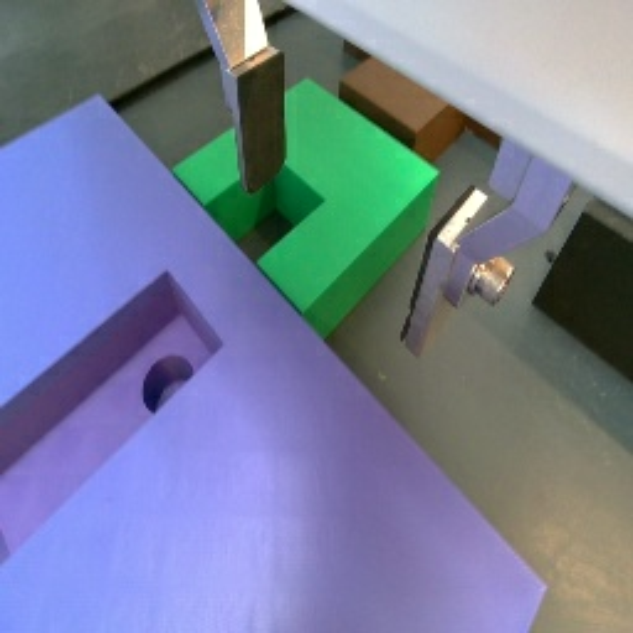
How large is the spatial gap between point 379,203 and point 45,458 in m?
0.158

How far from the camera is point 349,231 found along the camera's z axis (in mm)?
182

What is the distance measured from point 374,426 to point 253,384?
0.123 feet

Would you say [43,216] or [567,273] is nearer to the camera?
[43,216]

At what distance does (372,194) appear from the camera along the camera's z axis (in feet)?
0.637

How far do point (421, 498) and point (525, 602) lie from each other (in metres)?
0.029

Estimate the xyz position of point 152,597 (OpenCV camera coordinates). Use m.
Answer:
(-0.038, 0.050, 0.092)

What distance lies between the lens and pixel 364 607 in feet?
0.300

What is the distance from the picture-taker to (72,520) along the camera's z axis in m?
0.100

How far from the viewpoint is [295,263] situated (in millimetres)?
173

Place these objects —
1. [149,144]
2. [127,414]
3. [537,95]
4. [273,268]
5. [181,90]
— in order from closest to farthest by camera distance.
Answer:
1. [537,95]
2. [127,414]
3. [273,268]
4. [149,144]
5. [181,90]

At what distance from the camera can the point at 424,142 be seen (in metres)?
0.231

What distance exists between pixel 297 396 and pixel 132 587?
5.6 centimetres

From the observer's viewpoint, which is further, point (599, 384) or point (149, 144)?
point (149, 144)

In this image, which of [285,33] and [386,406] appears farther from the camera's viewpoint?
[285,33]

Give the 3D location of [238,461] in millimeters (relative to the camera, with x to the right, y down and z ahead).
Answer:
(-20, 30, 108)

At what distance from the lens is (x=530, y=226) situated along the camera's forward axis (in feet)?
0.300

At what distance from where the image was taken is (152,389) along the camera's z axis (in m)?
0.146

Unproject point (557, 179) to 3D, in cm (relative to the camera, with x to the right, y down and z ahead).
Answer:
(5.4, -2.3, 8.4)

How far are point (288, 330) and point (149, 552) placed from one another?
61 mm

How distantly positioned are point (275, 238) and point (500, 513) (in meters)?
0.149

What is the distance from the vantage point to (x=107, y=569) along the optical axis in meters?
0.095

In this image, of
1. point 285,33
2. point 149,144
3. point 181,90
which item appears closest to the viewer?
point 149,144
